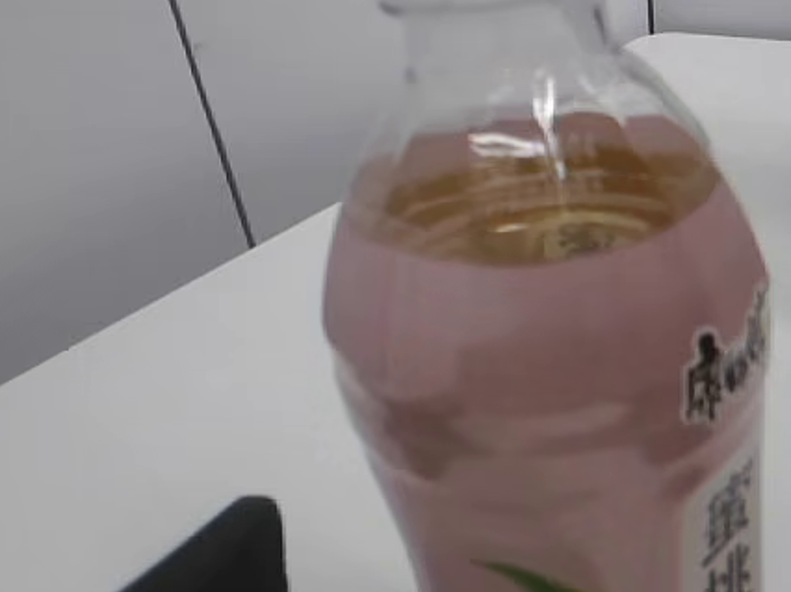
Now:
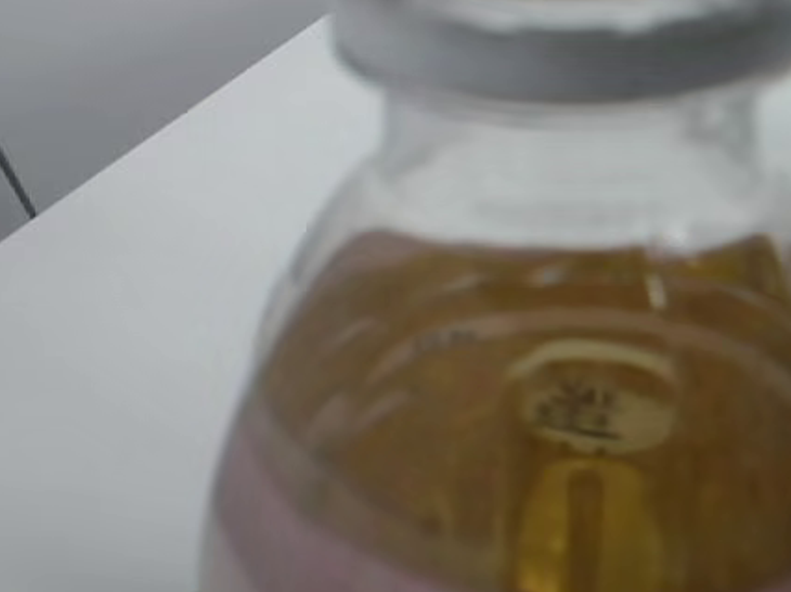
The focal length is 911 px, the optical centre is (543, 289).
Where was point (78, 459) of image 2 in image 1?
[271, 411]
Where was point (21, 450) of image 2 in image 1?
[227, 401]
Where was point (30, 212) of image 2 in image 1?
[248, 245]
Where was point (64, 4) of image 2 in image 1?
[300, 81]
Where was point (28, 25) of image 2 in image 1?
[272, 94]
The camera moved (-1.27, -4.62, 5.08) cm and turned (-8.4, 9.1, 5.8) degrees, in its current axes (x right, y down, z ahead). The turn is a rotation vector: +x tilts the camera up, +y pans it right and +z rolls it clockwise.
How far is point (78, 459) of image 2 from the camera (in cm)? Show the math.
Same point in image 1: (271, 411)
Lens distortion: small
Without the rotation = (271, 411) rotated by (8.4, -9.1, -5.8) degrees = (116, 316)
Disparity in y = 316 - 459 = -143 px
Pixels from centre = 316 - 289 = 27 px
Depth = (focal length * move down - pixels from centre * move ahead) / disparity = (911 * (-4.62) - 27 * 5.08) / (-143) = (-4208.82 - 137.16) / (-143) = -4345.98 / (-143) = 30.4 cm
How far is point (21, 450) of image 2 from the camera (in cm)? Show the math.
Same point in image 1: (227, 401)
Lens distortion: small
Without the rotation = (227, 401) rotated by (8.4, -9.1, -5.8) degrees = (66, 311)
Disparity in y = 311 - 450 = -139 px
Pixels from centre = 311 - 289 = 22 px
Depth = (focal length * move down - pixels from centre * move ahead) / disparity = (911 * (-4.62) - 22 * 5.08) / (-139) = (-4208.82 - 111.76) / (-139) = -4320.58 / (-139) = 31.1 cm
